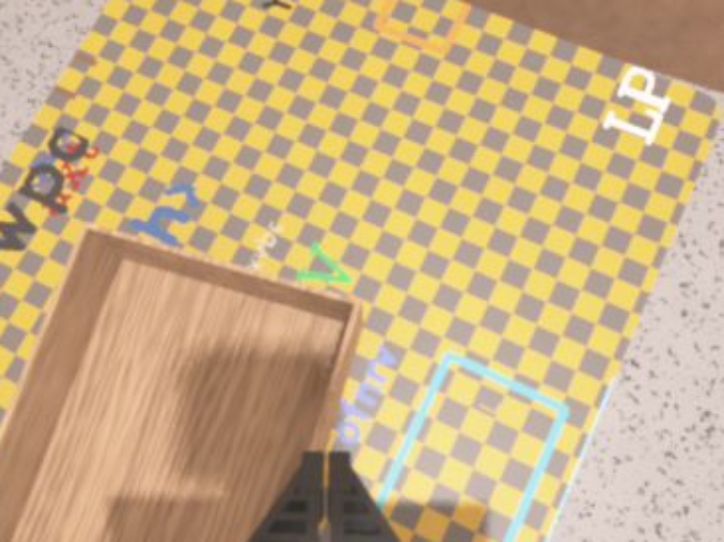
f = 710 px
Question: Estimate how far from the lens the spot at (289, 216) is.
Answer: By my estimate, the spot at (289, 216) is 326 mm from the camera.

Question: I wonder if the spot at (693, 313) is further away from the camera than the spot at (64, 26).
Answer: No

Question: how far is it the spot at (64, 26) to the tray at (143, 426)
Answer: Going straight from the spot at (64, 26) to the tray at (143, 426) covers 210 mm.

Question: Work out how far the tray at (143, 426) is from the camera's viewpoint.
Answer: The tray at (143, 426) is at a depth of 297 mm.

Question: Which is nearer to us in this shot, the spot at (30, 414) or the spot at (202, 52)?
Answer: In the depth comparison of the spot at (30, 414) and the spot at (202, 52), the closer one is the spot at (30, 414).

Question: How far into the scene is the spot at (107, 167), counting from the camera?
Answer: The picture puts the spot at (107, 167) at a depth of 336 mm.

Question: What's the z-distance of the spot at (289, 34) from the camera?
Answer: The spot at (289, 34) lies at roughly 354 mm from the camera.

